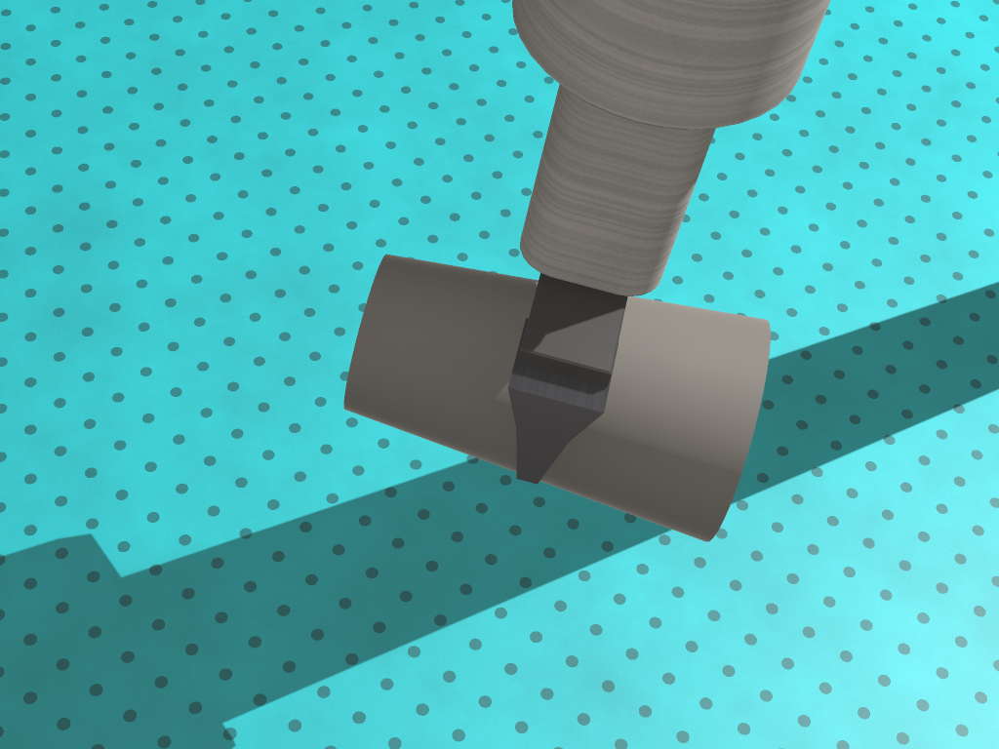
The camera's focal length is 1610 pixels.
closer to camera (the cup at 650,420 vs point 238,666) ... cup at 650,420
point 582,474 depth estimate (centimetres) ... 44.7
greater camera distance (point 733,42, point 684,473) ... point 684,473
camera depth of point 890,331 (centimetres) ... 87.7
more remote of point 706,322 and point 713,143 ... point 713,143
